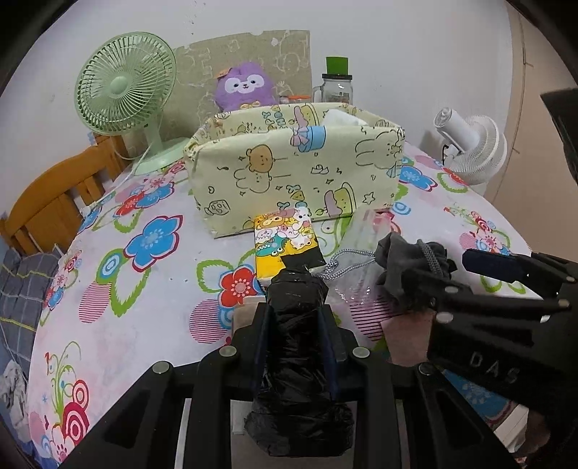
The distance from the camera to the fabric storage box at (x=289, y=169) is 16.8 cm.
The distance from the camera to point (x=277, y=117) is 25.9 cm.
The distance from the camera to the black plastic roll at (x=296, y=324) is 10.9 cm.
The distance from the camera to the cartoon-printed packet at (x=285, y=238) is 17.4 cm.
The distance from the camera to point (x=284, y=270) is 14.1 cm.
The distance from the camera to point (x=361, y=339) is 13.9 cm.
